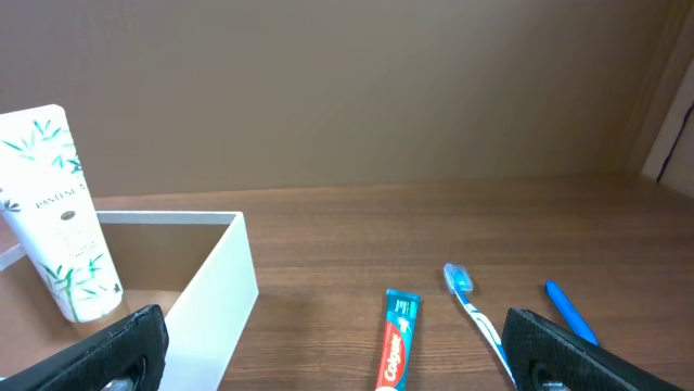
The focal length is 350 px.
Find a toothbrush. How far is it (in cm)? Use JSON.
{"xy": [459, 281], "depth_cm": 37.3}
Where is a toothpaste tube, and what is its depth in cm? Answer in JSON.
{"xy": [403, 302], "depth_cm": 34.8}
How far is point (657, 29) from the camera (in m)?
0.53
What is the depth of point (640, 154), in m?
0.62
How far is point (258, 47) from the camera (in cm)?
52.5
